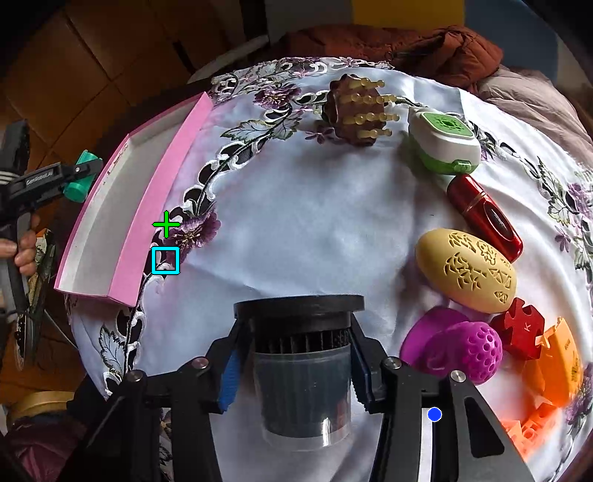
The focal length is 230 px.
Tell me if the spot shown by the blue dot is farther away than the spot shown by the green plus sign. No
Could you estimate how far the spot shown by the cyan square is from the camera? 6.8 inches, roughly.
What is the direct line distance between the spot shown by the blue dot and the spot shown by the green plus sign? I'd say 9.0 inches.
